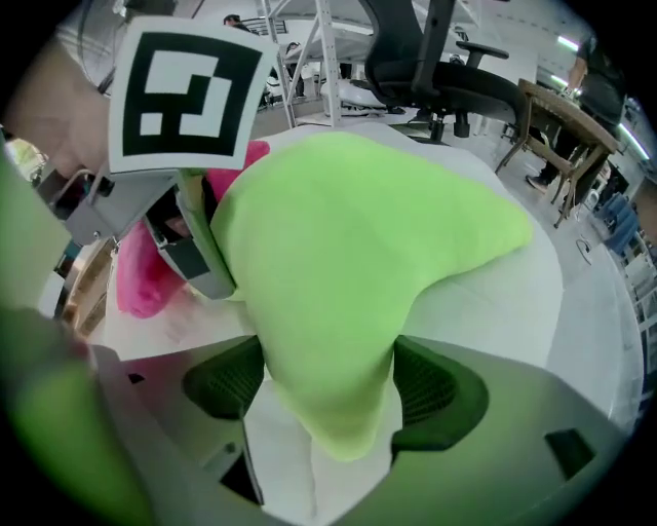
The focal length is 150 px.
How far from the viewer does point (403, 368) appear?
62 mm

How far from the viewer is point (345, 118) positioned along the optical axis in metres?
0.706

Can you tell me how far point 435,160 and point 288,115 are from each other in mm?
1251

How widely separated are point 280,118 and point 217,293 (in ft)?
4.553

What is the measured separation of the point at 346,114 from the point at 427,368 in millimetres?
1147

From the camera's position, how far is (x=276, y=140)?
1.387ft

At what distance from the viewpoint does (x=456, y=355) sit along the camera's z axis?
0.142 ft

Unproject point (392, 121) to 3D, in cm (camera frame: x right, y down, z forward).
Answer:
(44.7, -90.3, 77.5)

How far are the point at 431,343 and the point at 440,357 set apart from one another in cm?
1.5

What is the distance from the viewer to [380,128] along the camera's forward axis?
33.7 cm

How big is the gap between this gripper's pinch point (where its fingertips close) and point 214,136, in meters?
0.127

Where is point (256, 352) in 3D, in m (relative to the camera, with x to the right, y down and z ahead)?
(-0.036, 0.050, 0.071)

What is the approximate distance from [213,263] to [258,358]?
7.5 cm

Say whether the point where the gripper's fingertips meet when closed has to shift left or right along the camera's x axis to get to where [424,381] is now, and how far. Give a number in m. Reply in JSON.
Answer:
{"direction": "right", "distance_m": 0.047}

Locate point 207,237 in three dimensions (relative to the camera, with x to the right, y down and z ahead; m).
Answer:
(-0.083, -0.015, 0.095)

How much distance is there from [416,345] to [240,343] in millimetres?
85

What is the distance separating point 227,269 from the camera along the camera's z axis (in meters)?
0.122

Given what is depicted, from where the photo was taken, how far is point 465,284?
0.101 metres

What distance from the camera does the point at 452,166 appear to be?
199mm

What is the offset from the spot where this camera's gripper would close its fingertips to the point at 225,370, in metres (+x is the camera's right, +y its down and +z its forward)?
(-0.032, -0.010, -0.060)

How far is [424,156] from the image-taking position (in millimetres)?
239
